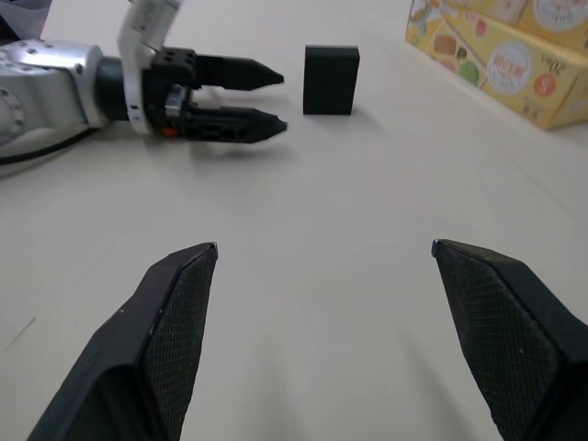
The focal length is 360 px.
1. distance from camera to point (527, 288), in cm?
Approximately 6.9 centimeters.
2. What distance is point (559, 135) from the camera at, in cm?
Approximately 31.9 centimeters.
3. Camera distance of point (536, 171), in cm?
Approximately 28.5 centimeters.
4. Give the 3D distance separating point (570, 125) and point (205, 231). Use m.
Approximately 0.336 meters.
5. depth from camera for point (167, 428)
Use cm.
Approximately 6.5 centimeters.
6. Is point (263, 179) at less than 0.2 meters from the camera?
No.
